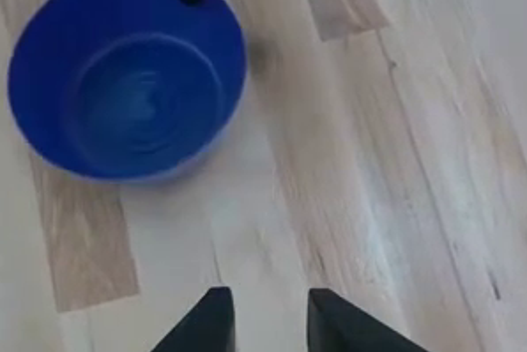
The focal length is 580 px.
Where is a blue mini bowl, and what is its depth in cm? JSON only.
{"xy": [128, 71], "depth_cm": 31.9}
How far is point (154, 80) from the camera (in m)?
0.317
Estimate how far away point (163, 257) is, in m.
0.309
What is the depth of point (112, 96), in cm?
31.7
